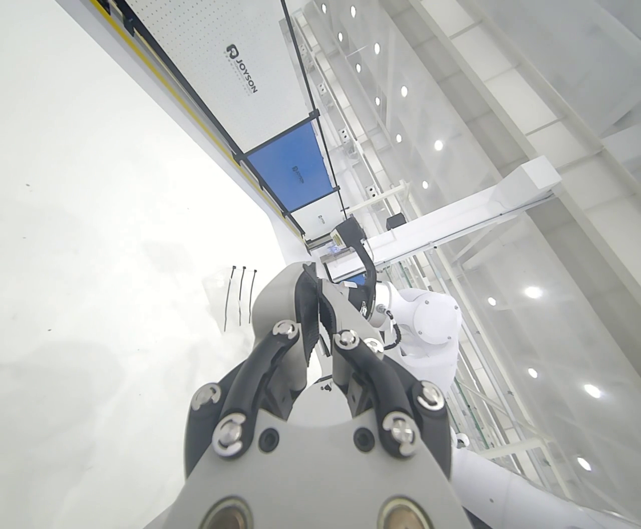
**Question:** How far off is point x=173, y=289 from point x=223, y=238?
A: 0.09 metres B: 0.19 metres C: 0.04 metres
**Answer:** B: 0.19 metres

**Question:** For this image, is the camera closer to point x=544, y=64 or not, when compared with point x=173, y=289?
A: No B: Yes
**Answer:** A: No

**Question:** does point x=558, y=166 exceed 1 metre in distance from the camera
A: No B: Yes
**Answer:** B: Yes

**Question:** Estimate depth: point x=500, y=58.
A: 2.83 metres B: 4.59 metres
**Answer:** A: 2.83 metres

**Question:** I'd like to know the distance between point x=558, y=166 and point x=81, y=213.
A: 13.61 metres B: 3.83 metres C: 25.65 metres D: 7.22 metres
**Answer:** B: 3.83 metres

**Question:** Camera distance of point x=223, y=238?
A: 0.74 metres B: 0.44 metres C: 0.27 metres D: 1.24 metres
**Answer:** B: 0.44 metres

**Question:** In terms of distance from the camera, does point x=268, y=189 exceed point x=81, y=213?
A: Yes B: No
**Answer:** A: Yes

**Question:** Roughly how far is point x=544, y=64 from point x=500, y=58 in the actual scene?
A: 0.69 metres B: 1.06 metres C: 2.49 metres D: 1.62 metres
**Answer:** A: 0.69 metres

